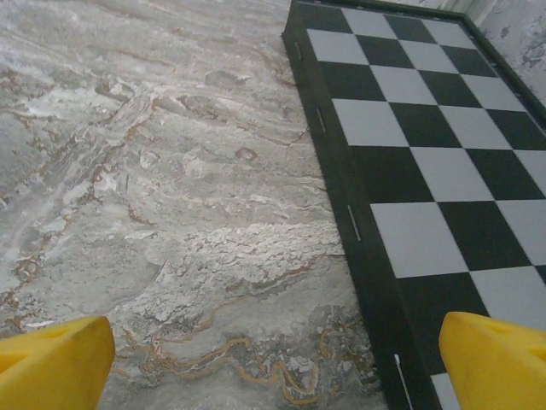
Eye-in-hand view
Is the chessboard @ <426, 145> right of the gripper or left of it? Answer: Right!
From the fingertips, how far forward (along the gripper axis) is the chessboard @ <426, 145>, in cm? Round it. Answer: That'd be 13 centimetres.
